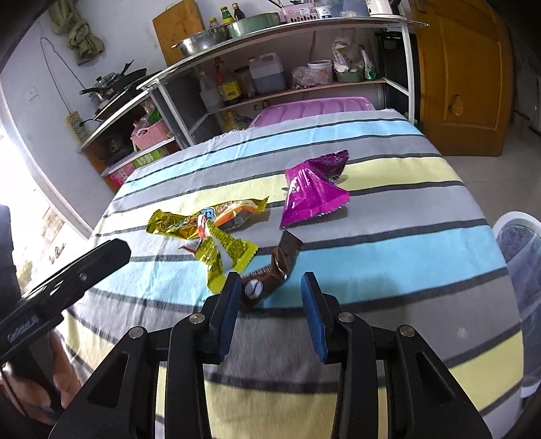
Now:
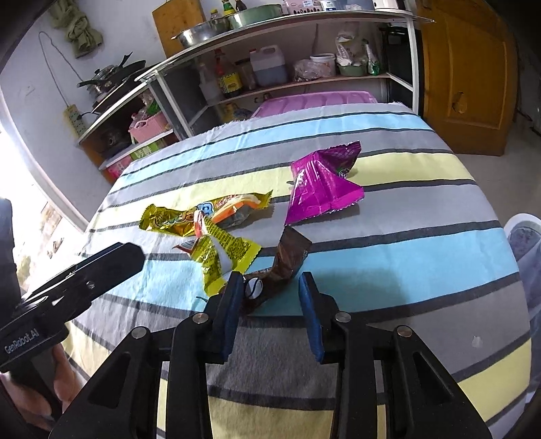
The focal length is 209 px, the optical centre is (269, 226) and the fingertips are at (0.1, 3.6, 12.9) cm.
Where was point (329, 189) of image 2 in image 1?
[319, 195]
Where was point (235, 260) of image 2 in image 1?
[235, 259]
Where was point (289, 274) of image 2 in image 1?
[285, 272]
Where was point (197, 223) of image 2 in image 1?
[200, 227]
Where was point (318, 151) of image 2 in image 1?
[309, 159]
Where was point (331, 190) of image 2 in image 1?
[320, 195]
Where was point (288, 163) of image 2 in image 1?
[283, 171]
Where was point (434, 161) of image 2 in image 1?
[422, 165]
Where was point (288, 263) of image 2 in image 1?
[284, 263]
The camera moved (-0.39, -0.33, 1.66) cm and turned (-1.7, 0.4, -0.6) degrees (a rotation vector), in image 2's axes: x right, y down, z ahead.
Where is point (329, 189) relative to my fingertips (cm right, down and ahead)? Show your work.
Match in image 1: (319, 195)
Lens distortion: small
Without the rotation = (319, 195) rotated by (1.7, -0.4, 0.6) degrees = (318, 189)
Disparity in x = 318 - 329 = -11 px
Pixels from centre = 318 - 269 = 49 px
Depth = (focal length * move right - pixels from centre * move ahead) / disparity = (209 * (-0.39) - 49 * 1.66) / (-11) = (-81.51 - 81.34) / (-11) = -162.85 / (-11) = 14.8 cm
Right of the camera: about 4.4 cm
Down from the camera: about -2.7 cm
From the fingertips = (right, down, depth) - fingertips = (4.4, -2.7, 14.8) - (0.1, 3.6, 12.9) = (4.3, -6.3, 1.9) cm
Is that point where the fingertips would close? no
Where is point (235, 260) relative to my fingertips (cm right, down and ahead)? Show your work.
Match in image 1: (235, 259)
Lens distortion: small
Without the rotation = (235, 259) rotated by (1.7, -0.4, 0.6) degrees = (233, 252)
Disparity in y = 252 - 260 = -8 px, too small to triangulate
Depth by eye: about 14.4 cm
Right of the camera = (x - centre x) * depth / focal length = (235 - 269) * 14.4 / 209 = -2.3 cm
Down from the camera = (y - centre y) * depth / focal length = (260 - 226) * 14.4 / 209 = 2.3 cm
From the fingertips = (right, down, depth) - fingertips = (-2.3, 2.3, 14.4) - (0.1, 3.6, 12.9) = (-2.4, -1.3, 1.5) cm
Is that point where the fingertips would close? no
